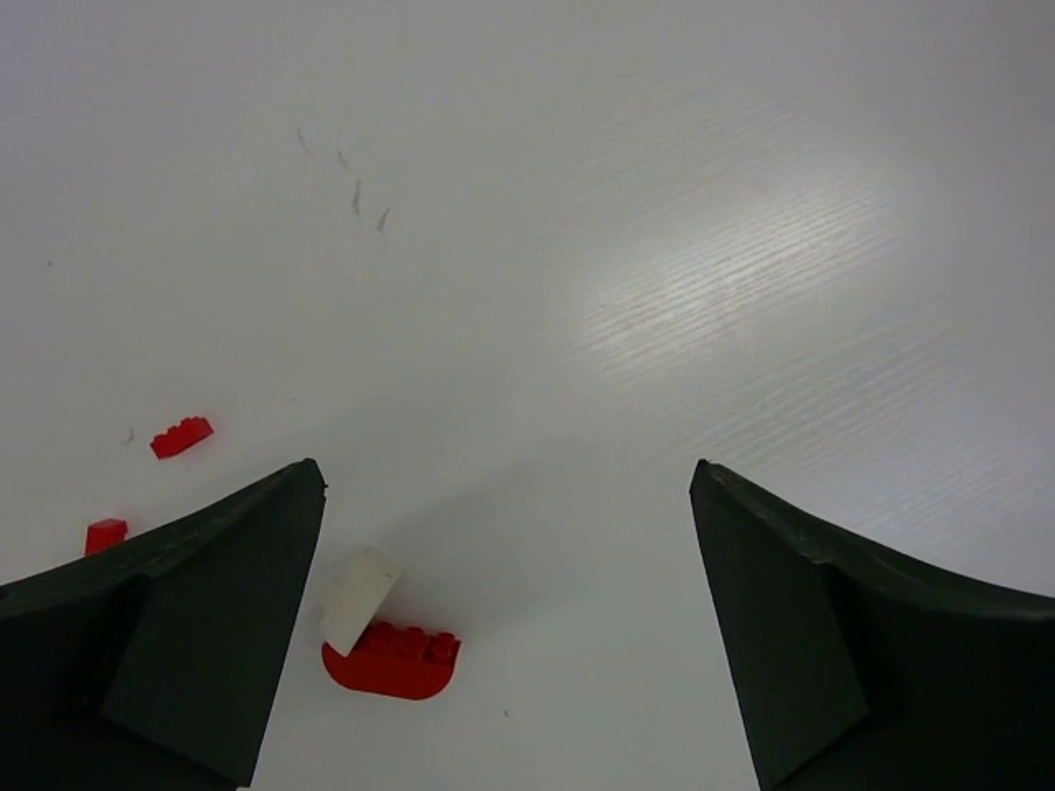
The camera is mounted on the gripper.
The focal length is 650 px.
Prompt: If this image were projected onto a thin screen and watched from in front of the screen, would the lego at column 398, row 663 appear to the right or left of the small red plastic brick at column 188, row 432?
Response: Right.

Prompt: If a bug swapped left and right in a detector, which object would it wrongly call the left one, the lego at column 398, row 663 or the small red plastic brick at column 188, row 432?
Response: The lego.

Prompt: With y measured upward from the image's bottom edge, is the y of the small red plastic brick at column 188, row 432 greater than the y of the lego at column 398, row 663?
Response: Yes.

